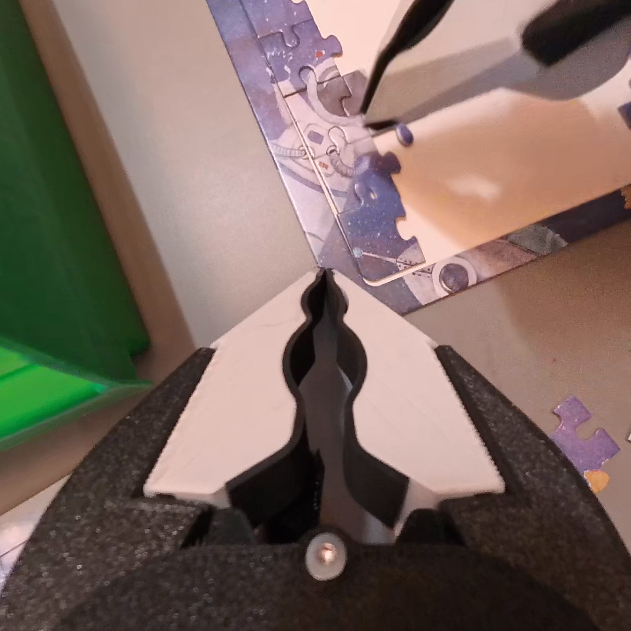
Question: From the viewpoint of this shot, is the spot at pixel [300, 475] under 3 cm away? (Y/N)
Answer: N

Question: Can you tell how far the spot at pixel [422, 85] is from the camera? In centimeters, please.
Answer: 11.1 cm

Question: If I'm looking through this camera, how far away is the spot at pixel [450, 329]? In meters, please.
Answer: 0.153 m

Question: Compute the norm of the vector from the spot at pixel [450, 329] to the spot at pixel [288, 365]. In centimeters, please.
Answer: 8.8 cm

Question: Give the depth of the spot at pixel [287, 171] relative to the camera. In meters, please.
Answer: 0.164 m

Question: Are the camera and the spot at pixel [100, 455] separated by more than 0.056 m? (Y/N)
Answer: Y

